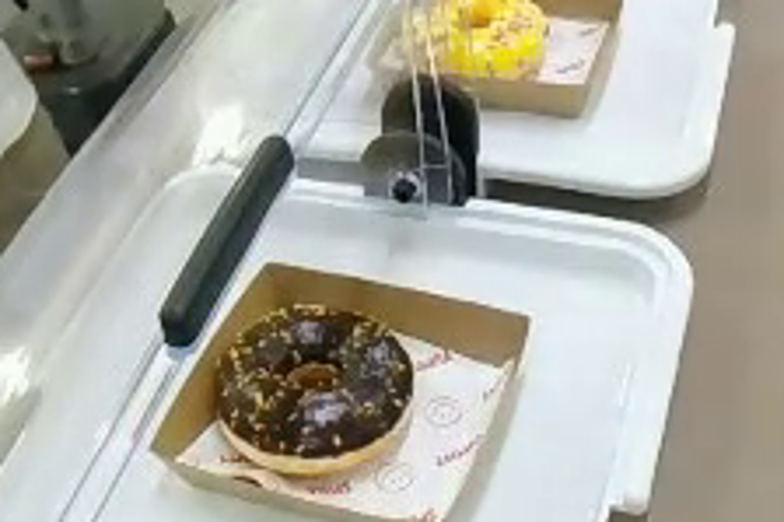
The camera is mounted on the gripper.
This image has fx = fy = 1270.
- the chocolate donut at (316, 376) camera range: 58.2 cm
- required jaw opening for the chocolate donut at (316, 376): 8.9 cm
